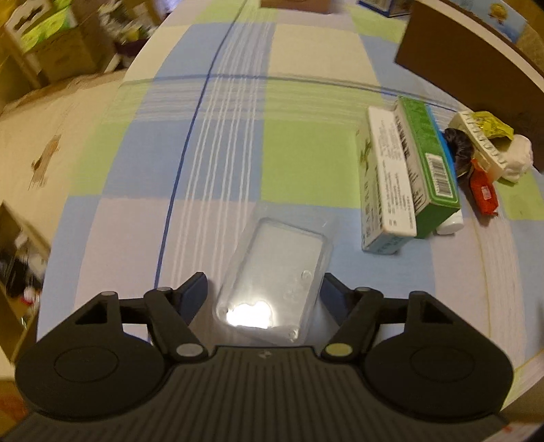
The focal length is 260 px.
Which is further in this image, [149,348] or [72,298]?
[72,298]

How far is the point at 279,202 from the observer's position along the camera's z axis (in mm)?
203

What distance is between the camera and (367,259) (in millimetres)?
186

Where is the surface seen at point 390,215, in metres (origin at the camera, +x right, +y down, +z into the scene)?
(0.079, -0.004, 0.157)

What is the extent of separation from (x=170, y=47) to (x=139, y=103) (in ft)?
0.44

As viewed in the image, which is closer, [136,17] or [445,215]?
[445,215]

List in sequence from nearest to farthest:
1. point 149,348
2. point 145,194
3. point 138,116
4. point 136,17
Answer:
1. point 149,348
2. point 145,194
3. point 138,116
4. point 136,17

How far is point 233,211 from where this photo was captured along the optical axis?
7.75 inches

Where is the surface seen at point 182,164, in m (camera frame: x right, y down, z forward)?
(-0.080, -0.051, 0.215)

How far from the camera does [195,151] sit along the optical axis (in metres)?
0.22

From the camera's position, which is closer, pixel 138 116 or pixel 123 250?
pixel 123 250

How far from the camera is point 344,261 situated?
18.4cm

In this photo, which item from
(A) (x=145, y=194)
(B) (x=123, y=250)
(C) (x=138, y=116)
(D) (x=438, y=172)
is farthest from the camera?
(C) (x=138, y=116)

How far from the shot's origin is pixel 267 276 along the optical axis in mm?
177

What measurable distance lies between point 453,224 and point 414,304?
0.14 metres

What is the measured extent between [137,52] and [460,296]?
1.17 meters

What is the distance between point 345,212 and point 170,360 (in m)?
0.17

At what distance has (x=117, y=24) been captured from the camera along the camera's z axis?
625 mm

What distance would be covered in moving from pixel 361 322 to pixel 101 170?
0.25m

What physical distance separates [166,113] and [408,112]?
24.0 cm

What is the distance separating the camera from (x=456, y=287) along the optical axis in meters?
0.18

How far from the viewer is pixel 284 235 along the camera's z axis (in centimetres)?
19.0

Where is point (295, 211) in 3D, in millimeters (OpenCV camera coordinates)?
(18, -7, 200)
